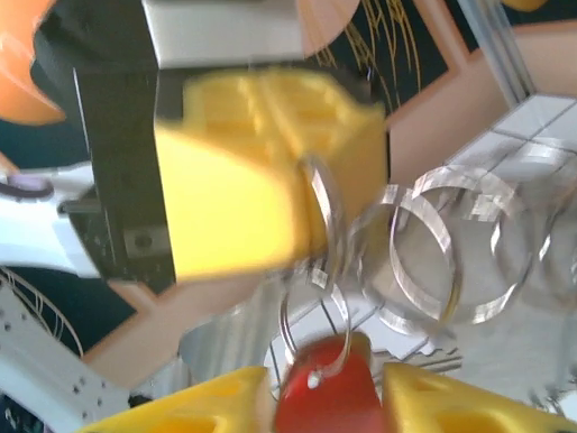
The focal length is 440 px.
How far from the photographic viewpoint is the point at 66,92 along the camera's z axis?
0.220m

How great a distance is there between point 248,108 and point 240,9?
0.182 ft

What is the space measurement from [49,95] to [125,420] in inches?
8.23

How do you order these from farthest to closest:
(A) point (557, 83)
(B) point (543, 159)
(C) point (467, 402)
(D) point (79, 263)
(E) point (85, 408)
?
1. (A) point (557, 83)
2. (B) point (543, 159)
3. (E) point (85, 408)
4. (D) point (79, 263)
5. (C) point (467, 402)

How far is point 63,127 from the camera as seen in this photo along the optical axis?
0.683 m

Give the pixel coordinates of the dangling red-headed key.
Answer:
(328, 420)

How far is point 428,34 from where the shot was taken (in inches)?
29.07

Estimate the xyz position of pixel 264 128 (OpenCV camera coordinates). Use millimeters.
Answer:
(-5, -18, 91)

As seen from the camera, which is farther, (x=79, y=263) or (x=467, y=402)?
(x=79, y=263)

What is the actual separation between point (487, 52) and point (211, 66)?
75.4 centimetres

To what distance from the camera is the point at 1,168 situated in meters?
0.685

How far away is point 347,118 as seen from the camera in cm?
9.5

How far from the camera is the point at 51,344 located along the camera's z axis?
0.452 m

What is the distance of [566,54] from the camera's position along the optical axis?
64.4 cm

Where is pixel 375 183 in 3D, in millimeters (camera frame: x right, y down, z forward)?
(19, -7, 94)

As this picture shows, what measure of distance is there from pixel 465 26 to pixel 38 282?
84.0 cm

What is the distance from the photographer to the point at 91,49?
203 mm

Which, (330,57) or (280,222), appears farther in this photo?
(330,57)
